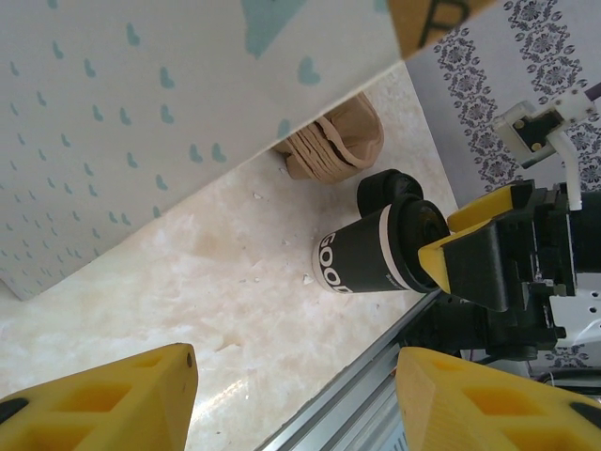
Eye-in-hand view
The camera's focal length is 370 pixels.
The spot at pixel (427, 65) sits 0.756 metres from the camera.
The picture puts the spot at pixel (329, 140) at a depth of 0.335 metres.
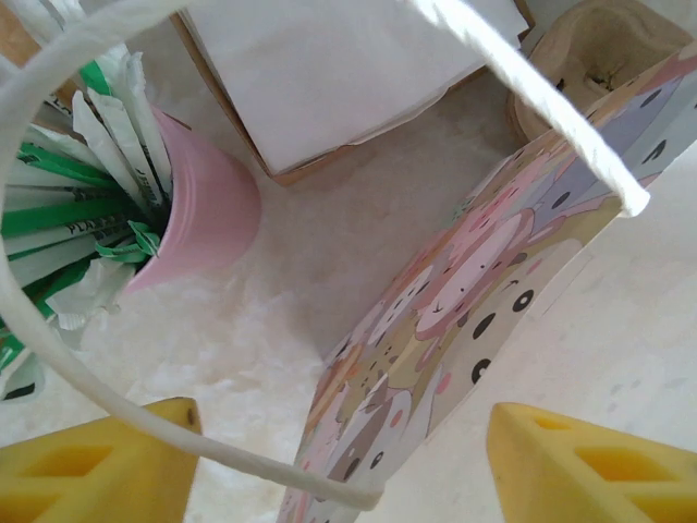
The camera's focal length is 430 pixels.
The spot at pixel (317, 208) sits 0.352 metres from the camera.
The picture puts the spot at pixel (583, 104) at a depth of 0.305 metres.
